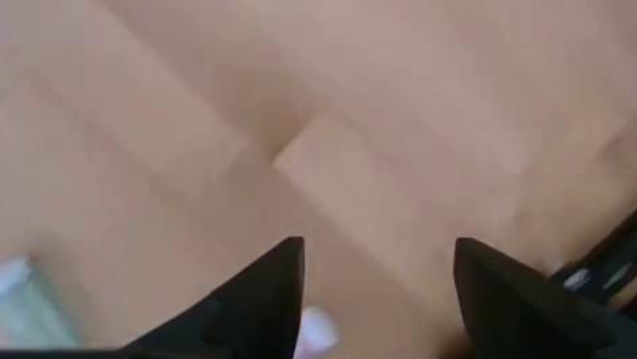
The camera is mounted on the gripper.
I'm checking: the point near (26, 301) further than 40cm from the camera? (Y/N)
N
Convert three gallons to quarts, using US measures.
Three US gallons is 12 quarts.
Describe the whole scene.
A blurry view looks down on a light brown wood-look surface with a diagonal plank pattern. Two dark gripper jaws reach in from the bottom edge, with a small pale pinkish object partly visible beside the left one. A pale green object sits at the lower left, and something black is at the lower right.
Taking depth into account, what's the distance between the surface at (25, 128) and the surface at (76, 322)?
The distance of the surface at (25, 128) from the surface at (76, 322) is about 11cm.
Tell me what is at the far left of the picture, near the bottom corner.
It's a blurry, pale green object with a whitish end, but it's too unclear to say exactly what it is.
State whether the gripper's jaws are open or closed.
Open, with a gap between them.
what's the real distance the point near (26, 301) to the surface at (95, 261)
distance from the point near (26, 301) to the surface at (95, 261) is roughly 4cm
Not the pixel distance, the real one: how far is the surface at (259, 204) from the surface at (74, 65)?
In the real scene, the surface at (259, 204) and the surface at (74, 65) are separated by 12cm, point to point.
